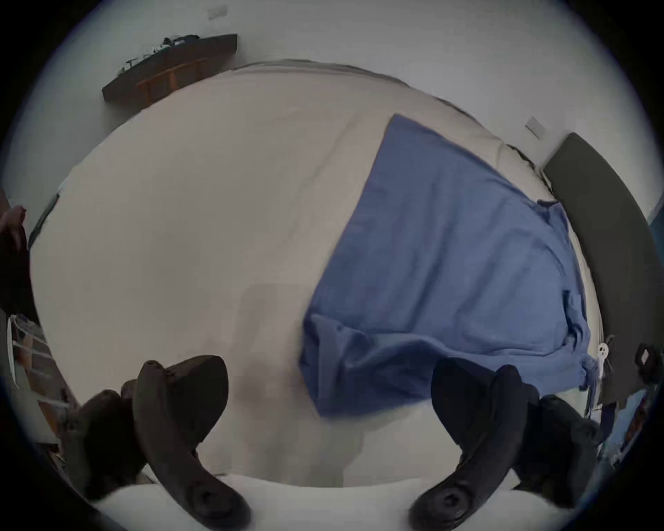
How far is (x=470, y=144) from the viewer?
0.334 metres

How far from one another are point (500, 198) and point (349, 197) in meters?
0.271

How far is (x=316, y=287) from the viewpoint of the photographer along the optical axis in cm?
13.6

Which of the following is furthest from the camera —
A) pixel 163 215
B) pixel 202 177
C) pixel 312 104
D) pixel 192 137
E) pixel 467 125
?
pixel 467 125

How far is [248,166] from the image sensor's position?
19.1 cm

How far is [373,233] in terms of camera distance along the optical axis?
6.34 inches

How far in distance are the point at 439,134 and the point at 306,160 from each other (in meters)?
0.322

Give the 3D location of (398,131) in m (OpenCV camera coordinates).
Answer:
(0.116, -0.233, 0.278)

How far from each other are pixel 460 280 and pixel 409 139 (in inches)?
10.00

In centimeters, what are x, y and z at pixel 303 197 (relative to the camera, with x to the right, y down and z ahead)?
(-2.6, -6.3, 17.3)

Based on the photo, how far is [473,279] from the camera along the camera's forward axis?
152 millimetres

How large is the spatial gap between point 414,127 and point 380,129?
0.324 ft

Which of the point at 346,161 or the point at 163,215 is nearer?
the point at 163,215

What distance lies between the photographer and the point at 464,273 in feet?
0.506

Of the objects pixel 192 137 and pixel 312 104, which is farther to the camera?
pixel 312 104

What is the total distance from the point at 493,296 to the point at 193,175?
13.80 inches

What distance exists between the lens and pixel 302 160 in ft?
0.661

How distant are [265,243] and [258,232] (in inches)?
0.50

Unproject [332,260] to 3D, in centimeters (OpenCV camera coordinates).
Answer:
(0.0, -0.4, 14.7)

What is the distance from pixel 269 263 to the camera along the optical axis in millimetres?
140

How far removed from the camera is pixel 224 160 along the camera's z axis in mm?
195

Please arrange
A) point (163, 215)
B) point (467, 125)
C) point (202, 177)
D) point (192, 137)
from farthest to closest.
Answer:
point (467, 125)
point (192, 137)
point (202, 177)
point (163, 215)

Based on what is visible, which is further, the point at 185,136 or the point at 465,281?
the point at 185,136
